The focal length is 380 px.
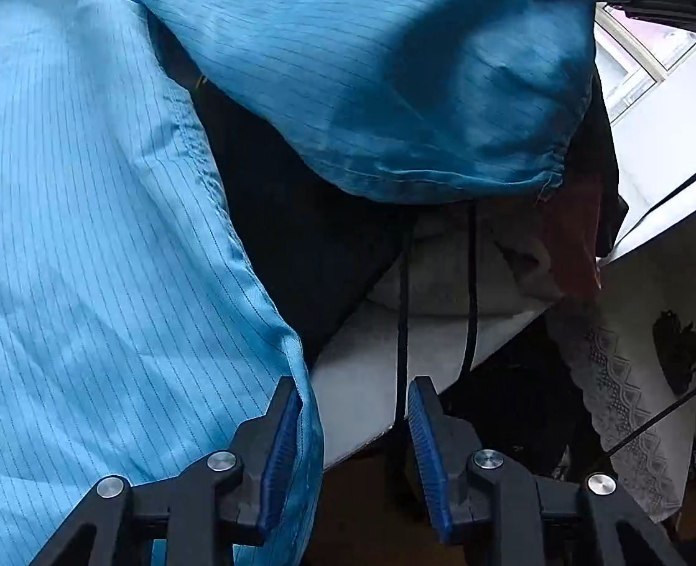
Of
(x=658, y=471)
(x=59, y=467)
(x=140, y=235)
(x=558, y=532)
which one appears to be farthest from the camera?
(x=658, y=471)

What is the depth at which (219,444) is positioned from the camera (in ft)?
0.391

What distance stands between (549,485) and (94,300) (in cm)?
16.4

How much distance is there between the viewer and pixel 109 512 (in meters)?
0.057

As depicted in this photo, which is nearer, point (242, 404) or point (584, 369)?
point (242, 404)

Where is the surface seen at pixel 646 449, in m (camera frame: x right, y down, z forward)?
(0.675, 0.379, 0.609)

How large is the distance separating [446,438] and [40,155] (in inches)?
8.58

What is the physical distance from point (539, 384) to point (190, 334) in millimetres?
814

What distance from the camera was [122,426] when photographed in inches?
4.49

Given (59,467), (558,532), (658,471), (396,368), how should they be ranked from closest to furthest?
(558,532) < (59,467) < (396,368) < (658,471)

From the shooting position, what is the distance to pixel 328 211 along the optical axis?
174 mm

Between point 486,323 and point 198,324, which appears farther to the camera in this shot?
point 486,323

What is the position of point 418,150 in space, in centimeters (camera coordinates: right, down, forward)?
(2.7, -5.2, 14.2)

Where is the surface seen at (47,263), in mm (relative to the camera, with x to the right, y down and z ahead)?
(-129, -9, 127)

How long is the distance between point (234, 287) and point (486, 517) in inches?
4.06

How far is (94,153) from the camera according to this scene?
0.498 feet

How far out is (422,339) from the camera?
20.3 cm

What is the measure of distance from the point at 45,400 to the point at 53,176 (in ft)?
0.351

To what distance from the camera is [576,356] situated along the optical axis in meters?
0.771

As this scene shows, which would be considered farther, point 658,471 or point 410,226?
point 658,471

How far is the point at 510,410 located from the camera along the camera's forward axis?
70.1 centimetres

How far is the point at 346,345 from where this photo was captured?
17.9 centimetres

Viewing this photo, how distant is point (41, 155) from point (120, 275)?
3.57 inches
